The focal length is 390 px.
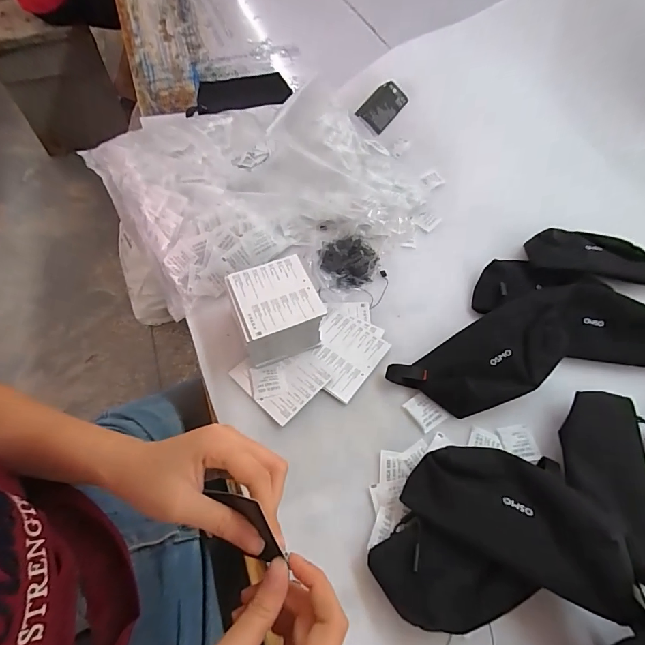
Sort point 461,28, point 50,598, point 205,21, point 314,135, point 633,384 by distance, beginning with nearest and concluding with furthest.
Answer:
point 50,598 → point 633,384 → point 314,135 → point 461,28 → point 205,21

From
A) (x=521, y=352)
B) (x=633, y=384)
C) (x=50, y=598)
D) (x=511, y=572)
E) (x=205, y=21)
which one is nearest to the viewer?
(x=50, y=598)

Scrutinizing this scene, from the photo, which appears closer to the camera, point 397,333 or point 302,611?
point 302,611

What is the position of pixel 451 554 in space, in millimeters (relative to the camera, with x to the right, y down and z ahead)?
(119, 214, 355)

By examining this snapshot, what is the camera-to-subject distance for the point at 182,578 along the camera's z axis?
14.95 inches

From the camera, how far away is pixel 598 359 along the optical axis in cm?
50.8

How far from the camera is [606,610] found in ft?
1.021

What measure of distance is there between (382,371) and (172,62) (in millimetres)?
891

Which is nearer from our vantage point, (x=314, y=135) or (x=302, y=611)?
(x=302, y=611)

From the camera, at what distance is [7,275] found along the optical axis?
5.175 ft

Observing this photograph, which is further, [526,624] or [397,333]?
[397,333]

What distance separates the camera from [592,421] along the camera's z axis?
436 mm

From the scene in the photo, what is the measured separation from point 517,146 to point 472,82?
214 mm

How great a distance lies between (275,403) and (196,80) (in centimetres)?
76.6

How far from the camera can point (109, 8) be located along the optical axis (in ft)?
5.031

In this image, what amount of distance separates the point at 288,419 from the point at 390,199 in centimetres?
37.4

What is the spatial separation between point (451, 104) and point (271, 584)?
1.054 m

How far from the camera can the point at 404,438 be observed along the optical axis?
0.437 m

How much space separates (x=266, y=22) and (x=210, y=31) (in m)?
1.105

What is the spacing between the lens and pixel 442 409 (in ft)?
1.504

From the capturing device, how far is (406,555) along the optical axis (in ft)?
1.177

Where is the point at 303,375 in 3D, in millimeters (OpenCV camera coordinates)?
(-23, 65, 471)

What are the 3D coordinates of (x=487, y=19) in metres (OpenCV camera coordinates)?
(0.339, -0.624, 0.793)
